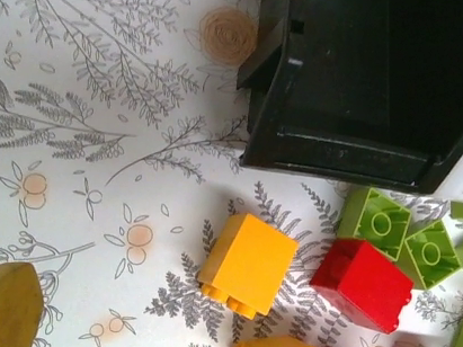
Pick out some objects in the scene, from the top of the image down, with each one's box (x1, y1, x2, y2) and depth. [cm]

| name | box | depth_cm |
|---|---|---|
| green toy block | [337, 188, 411, 261] | 25.4 |
| orange toy block | [197, 214, 297, 319] | 21.0 |
| green toy block | [397, 221, 461, 290] | 26.5 |
| red toy block | [311, 239, 413, 333] | 22.8 |

